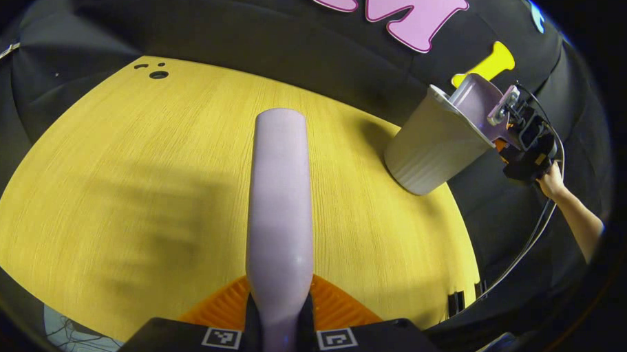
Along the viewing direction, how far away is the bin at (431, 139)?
Relative to the camera, the bin at (431, 139) sits at a depth of 16.4 inches.
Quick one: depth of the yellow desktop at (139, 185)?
The distance from the camera to the yellow desktop at (139, 185) comes out to 9.3 inches.
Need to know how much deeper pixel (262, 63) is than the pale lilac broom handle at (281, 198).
The offset in depth of pixel (262, 63) relative to the pale lilac broom handle at (281, 198) is 16.0 inches.
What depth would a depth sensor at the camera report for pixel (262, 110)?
In this image, the depth of pixel (262, 110) is roughly 18.4 inches.
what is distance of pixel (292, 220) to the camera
The camera sees pixel (292, 220) at a depth of 4.4 inches.
